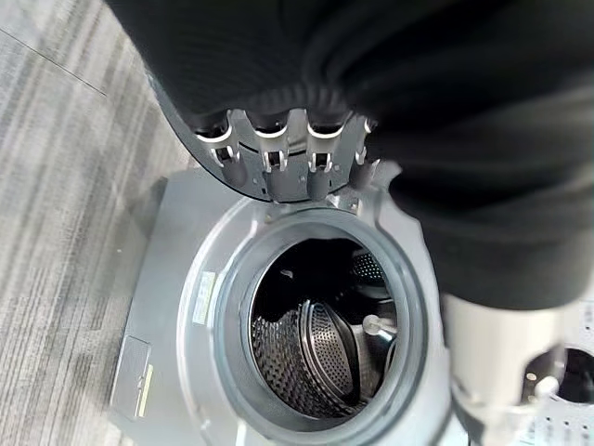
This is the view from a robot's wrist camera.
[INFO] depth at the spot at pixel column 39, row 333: 46.6cm
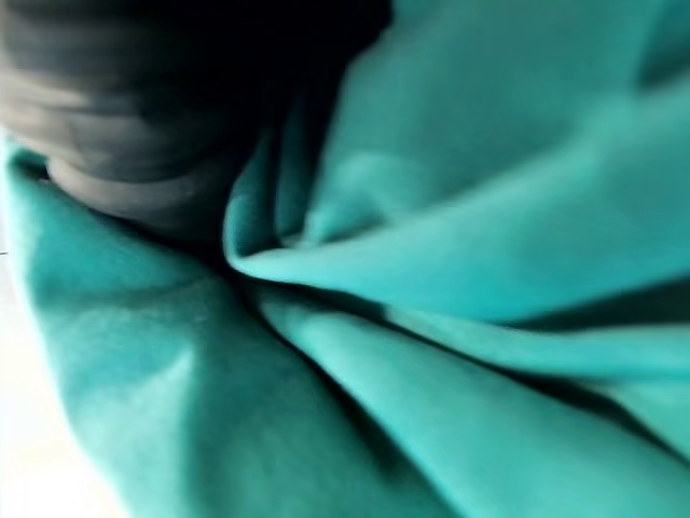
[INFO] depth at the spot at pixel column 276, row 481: 6.9cm
